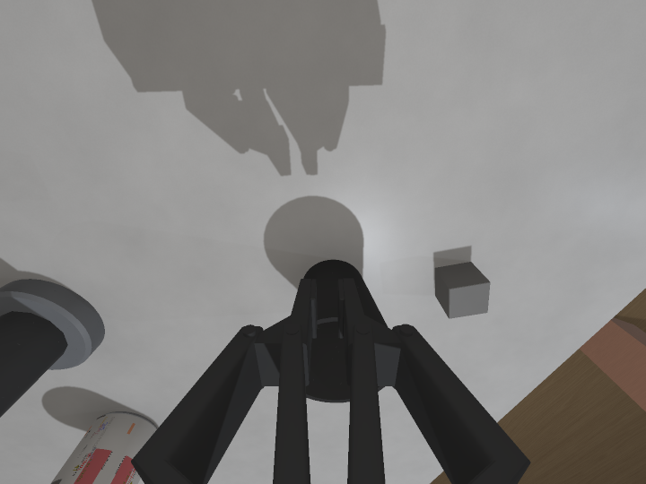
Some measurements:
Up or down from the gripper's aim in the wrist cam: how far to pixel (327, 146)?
Up 5.6 cm.

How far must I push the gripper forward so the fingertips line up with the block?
6.1 cm.

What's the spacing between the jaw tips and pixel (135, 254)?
17.8 cm.

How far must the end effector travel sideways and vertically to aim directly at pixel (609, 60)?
Right 17.0 cm; up 10.6 cm.

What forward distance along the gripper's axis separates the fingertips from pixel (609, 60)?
9.4 cm.

